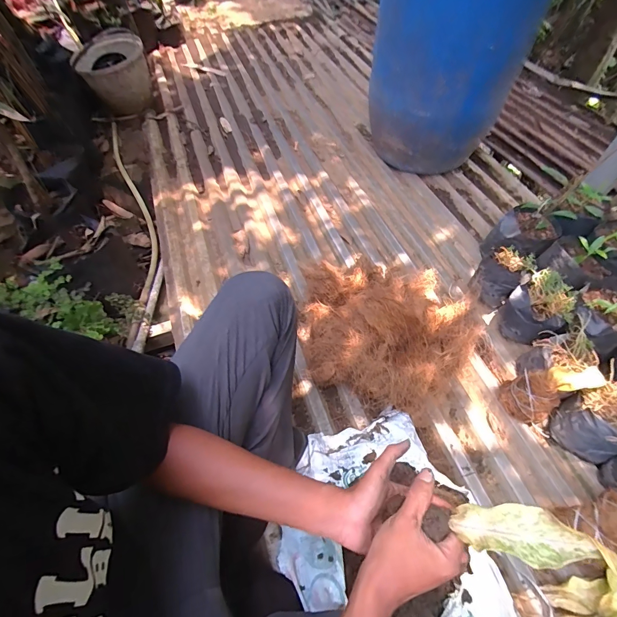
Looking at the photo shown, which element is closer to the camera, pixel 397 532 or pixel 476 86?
pixel 397 532

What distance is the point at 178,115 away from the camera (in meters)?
1.409

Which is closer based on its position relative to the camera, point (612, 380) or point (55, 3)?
point (612, 380)

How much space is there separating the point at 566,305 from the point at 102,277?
114.2 centimetres

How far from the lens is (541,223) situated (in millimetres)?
915

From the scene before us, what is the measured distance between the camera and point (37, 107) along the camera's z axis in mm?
1298

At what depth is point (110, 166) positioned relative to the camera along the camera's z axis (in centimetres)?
126.9

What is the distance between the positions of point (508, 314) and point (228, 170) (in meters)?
1.059

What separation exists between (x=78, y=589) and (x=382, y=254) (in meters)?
0.974

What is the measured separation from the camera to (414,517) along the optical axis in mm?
351

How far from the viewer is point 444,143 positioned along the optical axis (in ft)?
3.653

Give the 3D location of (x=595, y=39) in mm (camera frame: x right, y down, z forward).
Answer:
(1353, -1265, 1590)

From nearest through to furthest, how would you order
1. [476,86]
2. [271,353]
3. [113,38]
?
1. [271,353]
2. [476,86]
3. [113,38]

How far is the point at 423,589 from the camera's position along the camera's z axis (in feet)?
1.083

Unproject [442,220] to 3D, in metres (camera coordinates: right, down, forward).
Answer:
(0.440, -0.289, 1.110)

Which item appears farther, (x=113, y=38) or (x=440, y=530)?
(x=113, y=38)

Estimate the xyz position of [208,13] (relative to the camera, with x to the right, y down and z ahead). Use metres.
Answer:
(-0.603, -1.777, 2.032)

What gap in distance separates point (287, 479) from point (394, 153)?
1160 millimetres

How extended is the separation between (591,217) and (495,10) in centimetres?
57.6

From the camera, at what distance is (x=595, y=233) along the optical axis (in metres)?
0.896

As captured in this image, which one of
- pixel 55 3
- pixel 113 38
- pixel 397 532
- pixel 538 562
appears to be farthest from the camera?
pixel 55 3

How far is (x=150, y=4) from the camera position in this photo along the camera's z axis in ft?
5.723

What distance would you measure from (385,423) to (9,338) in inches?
26.26
